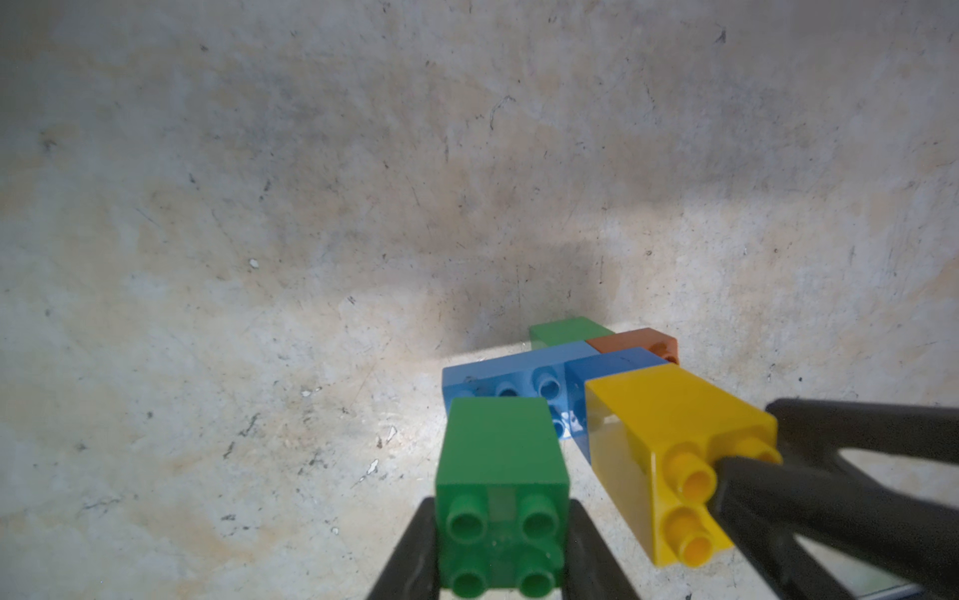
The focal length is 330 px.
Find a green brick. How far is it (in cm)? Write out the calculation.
Pixel: (501, 473)
Edges: (435, 497), (568, 497)
Span in pixels = 568 − 435 = 133 px
Physical span ≈ 2.7 cm
Distance = focal length × physical span ÷ span in pixels = 330 × 2.7 ÷ 133 = 6.7 cm
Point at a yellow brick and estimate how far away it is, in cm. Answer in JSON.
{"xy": [667, 423], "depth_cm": 7.7}
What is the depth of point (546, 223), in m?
0.173
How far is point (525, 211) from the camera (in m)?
0.170
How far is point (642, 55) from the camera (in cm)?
16.4
